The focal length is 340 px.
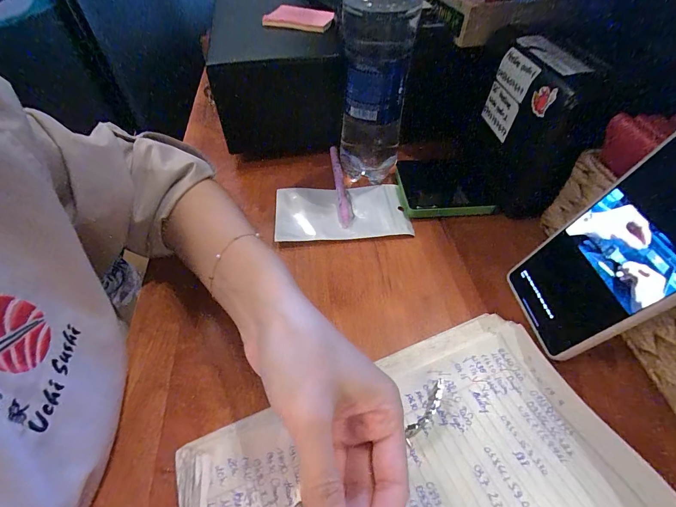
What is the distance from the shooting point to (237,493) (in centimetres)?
19.0

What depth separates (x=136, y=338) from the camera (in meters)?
0.265

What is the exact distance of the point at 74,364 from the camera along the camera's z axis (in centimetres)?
18.9

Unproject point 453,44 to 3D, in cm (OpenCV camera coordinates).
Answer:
(12.8, -23.1, 37.2)

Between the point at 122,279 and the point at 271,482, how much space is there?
17.9 cm

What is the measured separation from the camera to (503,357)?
0.800 feet

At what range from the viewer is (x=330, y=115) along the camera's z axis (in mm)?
366

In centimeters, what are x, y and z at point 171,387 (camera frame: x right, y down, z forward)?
(-11.9, 9.6, 24.2)

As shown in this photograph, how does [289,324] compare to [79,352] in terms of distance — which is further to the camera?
[79,352]

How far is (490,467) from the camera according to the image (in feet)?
0.649

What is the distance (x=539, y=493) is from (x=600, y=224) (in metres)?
0.174

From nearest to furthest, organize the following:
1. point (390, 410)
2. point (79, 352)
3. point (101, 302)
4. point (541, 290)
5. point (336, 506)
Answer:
point (336, 506) → point (390, 410) → point (79, 352) → point (101, 302) → point (541, 290)

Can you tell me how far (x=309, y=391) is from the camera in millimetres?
149

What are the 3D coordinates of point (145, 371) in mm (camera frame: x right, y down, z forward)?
(-143, 87, 250)

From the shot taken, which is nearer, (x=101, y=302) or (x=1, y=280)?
(x=1, y=280)

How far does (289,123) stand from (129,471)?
38.0 cm

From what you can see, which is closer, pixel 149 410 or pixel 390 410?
pixel 390 410

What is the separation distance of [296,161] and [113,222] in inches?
8.93

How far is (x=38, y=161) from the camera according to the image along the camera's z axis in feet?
0.601

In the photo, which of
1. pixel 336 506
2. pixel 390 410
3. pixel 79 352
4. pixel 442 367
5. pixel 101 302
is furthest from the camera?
pixel 442 367

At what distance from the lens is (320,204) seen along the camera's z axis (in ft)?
1.186

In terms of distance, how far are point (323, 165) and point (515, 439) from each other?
32.1 cm

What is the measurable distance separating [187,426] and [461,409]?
182mm
